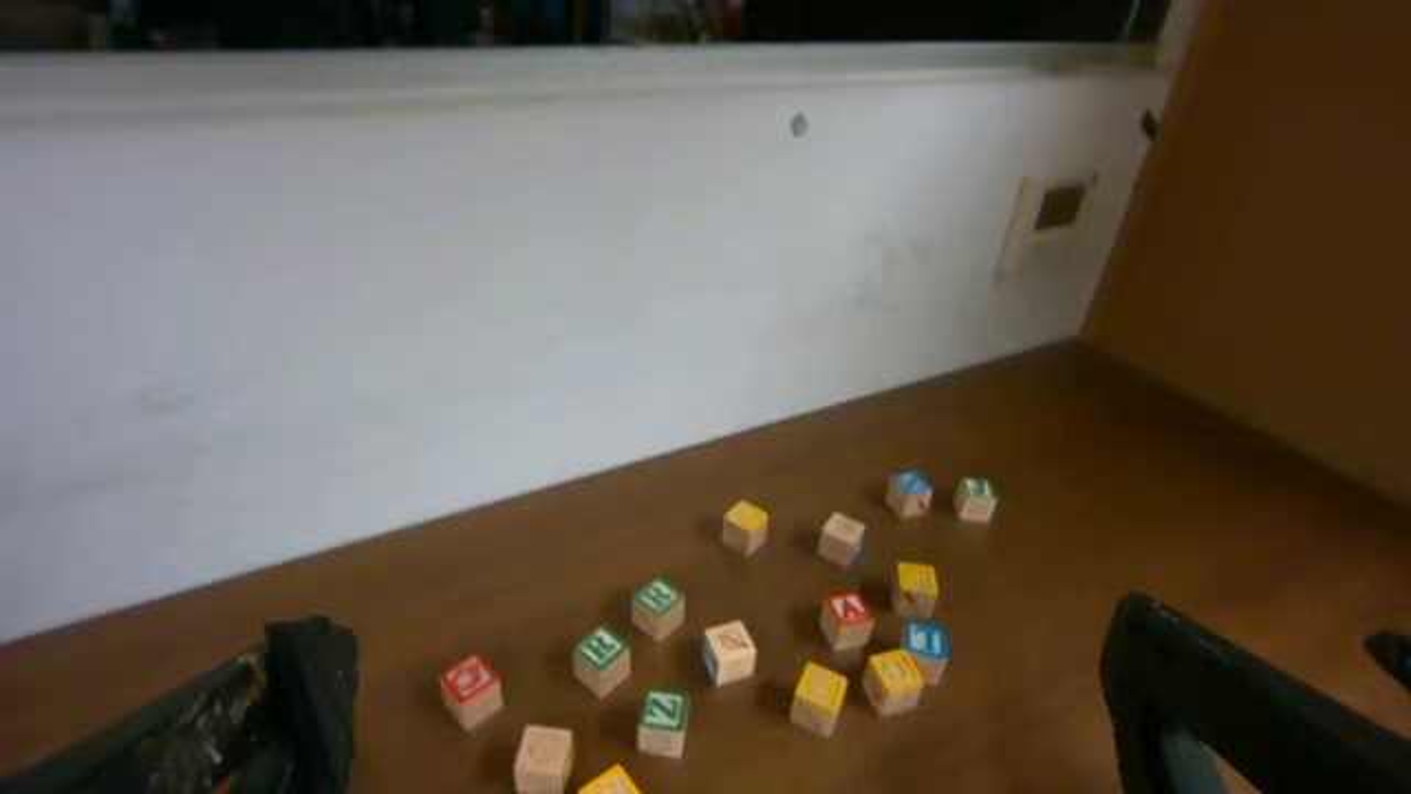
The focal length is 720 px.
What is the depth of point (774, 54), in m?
0.622
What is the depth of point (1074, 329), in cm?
109.0
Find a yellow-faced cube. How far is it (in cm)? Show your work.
Position in the image: (894, 682)
Edges: (886, 654), (900, 712)
Size in the image = sqrt((900 - 886)^2 + (712 - 654)^2) = 60 px
Actual size: about 4.1 cm
Distance from the camera = focal length * actual size / size in the image = 720 * 4.1 / 60 = 49.2 cm
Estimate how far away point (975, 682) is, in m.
0.557
